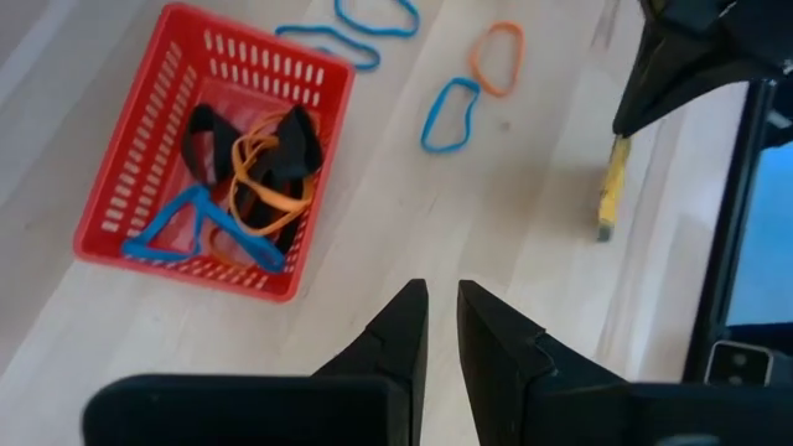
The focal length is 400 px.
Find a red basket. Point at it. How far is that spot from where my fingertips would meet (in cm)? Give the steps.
Where the fingertips would meet: at (437, 297), depth ≈ 11.0 cm
Red basket: at (221, 63), depth ≈ 26.8 cm
Ahead = object depth − fingertip depth = 26.8 − 11.0 = 15.8 cm
Right of the fingertips ≈ -13.1 cm
Down from the fingertips ≈ -12.9 cm
Total distance = √(ahead² + right² + down²) = √(15.8² + (-13.1)² + (-12.9)²) = 24.2 cm
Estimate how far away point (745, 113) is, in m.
0.42
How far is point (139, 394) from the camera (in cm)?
3.5
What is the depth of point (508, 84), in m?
0.35
